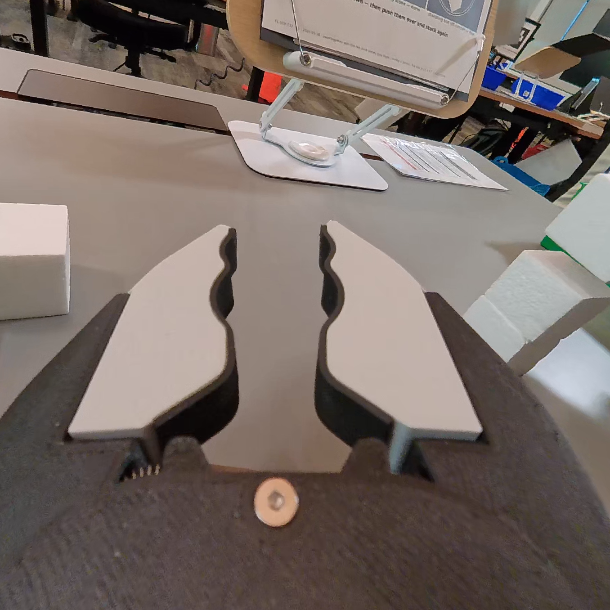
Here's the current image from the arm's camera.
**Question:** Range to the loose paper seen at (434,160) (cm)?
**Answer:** about 72.4 cm

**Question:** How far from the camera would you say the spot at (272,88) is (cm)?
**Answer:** about 276.3 cm

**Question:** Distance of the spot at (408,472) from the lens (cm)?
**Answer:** about 7.1 cm

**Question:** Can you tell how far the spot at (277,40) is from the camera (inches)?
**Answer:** about 12.6 in

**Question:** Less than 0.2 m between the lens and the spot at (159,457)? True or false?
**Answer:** true

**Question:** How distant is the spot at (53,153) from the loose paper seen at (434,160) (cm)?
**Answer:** about 66.8 cm

